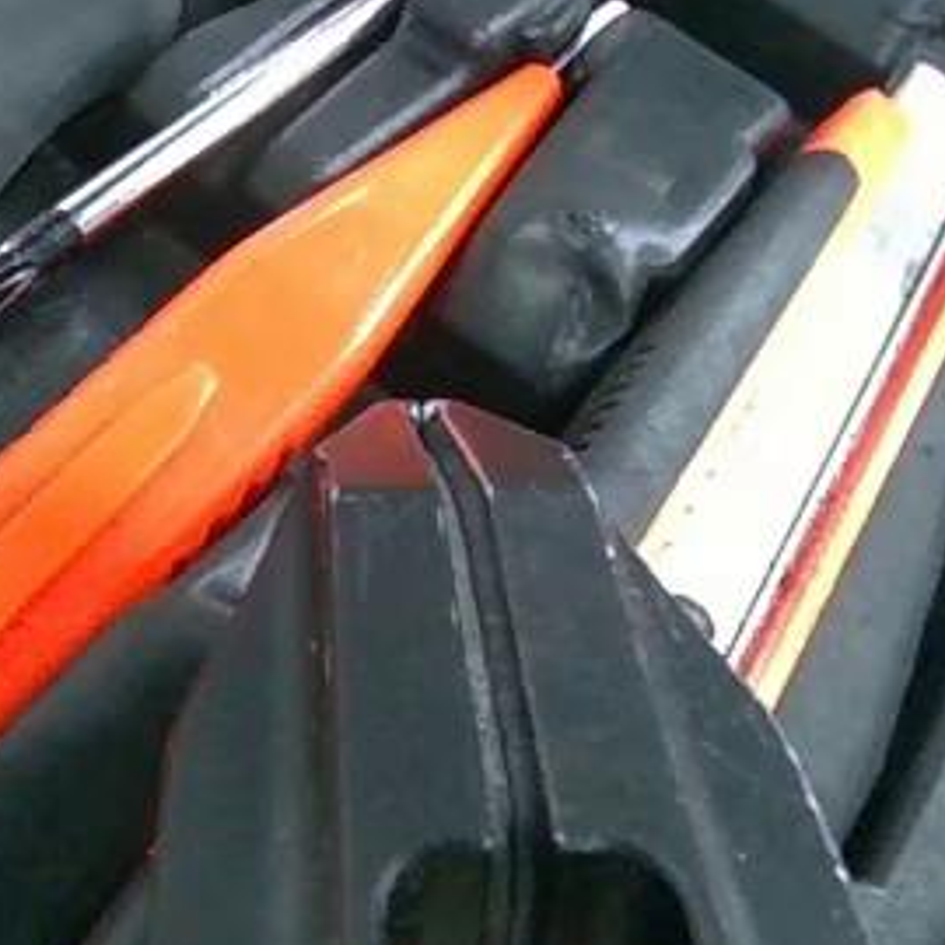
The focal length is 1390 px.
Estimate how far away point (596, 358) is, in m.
0.128
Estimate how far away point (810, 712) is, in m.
0.110
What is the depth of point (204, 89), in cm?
13.9
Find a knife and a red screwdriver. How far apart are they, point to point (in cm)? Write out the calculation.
Knife: pixel (838, 383), depth ≈ 12.7 cm
Red screwdriver: pixel (141, 453), depth ≈ 11.2 cm
Difference in the image plane ≈ 6.3 cm
Depth difference = 12.7 - 11.2 = 1.5 cm
Distance = √(difference in the image plane² + depth difference²) = √(6.3² + 1.5²) = 6.5 cm
